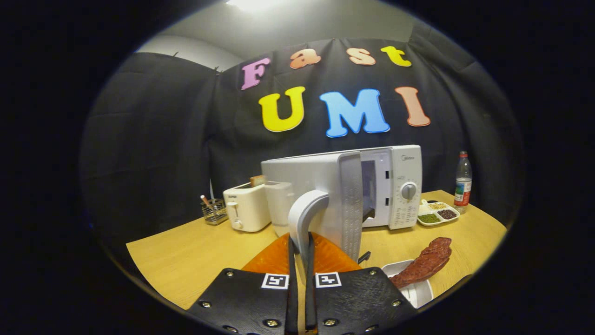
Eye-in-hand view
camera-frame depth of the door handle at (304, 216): 11.3 cm
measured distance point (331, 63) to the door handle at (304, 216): 105.9 cm
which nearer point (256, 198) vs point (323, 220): point (323, 220)
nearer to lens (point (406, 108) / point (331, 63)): point (406, 108)
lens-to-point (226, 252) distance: 31.9 cm
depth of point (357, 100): 70.6 cm
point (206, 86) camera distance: 87.3 cm
